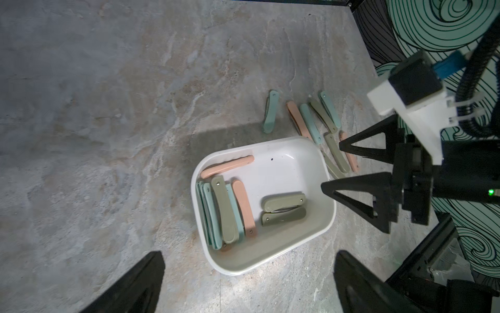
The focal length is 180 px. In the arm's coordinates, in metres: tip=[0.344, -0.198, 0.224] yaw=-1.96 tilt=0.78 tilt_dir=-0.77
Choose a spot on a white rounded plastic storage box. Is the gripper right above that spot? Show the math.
White rounded plastic storage box: pixel (287, 168)
Going straight down, the gripper lands at: (203, 225)
Offset right in the picture ≈ 0.172 m
Offset up in the picture ≈ 0.098 m
Picture right, in the arm's axes = (cos(yaw), sin(yaw)) = (cos(-1.96), sin(-1.96)) = (-0.379, -0.925)
Picture up, in the arm's axes = (-sin(yaw), cos(yaw)) = (0.925, -0.379)
Move = offset right × picture right + offset up × picture up = 0.172 × (-0.379, -0.925) + 0.098 × (0.925, -0.379) = (0.025, -0.196) m
New position = tip + move = (0.344, -0.198) + (0.025, -0.196) = (0.369, -0.394) m
Length of the move = √(0.025² + (-0.196)²) = 0.198 m
Lined up (within 0.02 m)? 0.198 ≥ 0.02, so no
